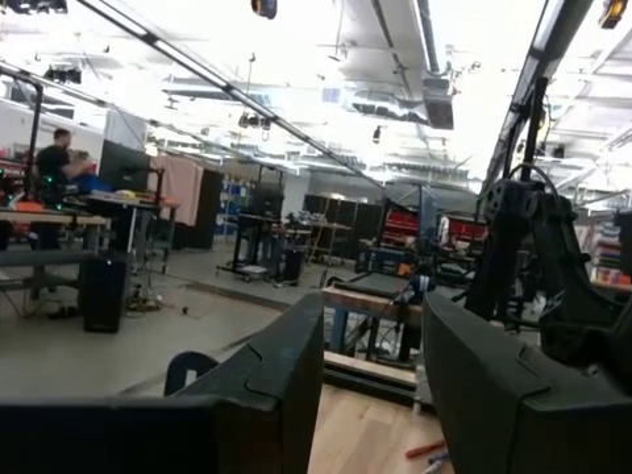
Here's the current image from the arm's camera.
Along the viewing direction, how far away is the spot at pixel x=277, y=83 (m)? Number only.

5.61

The spot at pixel x=65, y=260 from the spot at pixel x=319, y=196, distance (m)? Number only.

3.30

I need the actual distance from the spot at pixel x=183, y=254 to the spot at pixel x=333, y=381, not the on-screen one. Give it in m. Number only.

5.96

Judging from the image, how far is the spot at pixel x=448, y=41 from the spot at pixel x=277, y=83 (m)? Number only.

2.42

Along the viewing direction, how far away is the spot at pixel x=65, y=260 (m)? Number only.

3.48

camera to the spot at pixel x=319, y=196 distance pls
Give it in m. Number only.

5.96

